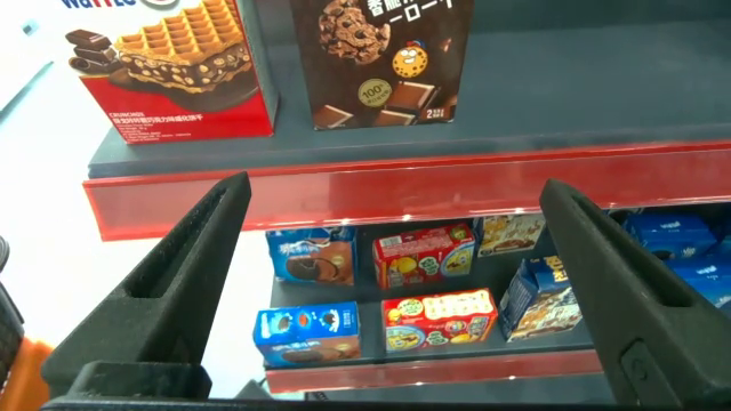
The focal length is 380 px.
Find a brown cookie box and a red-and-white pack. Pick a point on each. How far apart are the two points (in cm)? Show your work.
Brown cookie box: at (383, 57), depth: about 20.3 cm
Red-and-white pack: at (440, 320), depth: about 49.4 cm
Gap across the image: about 24.5 cm
Depth gap = 49.4 - 20.3 = 29.1 cm
Distance = sqrt(gap across the image^2 + depth gap^2) = sqrt(24.5^2 + 29.1^2) = 38.0 cm
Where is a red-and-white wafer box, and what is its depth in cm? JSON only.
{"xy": [171, 69], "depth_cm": 20.1}
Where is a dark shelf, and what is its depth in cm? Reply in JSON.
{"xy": [572, 97], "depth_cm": 25.6}
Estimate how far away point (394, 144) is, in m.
0.230
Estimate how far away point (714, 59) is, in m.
0.279
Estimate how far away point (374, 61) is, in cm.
20.4
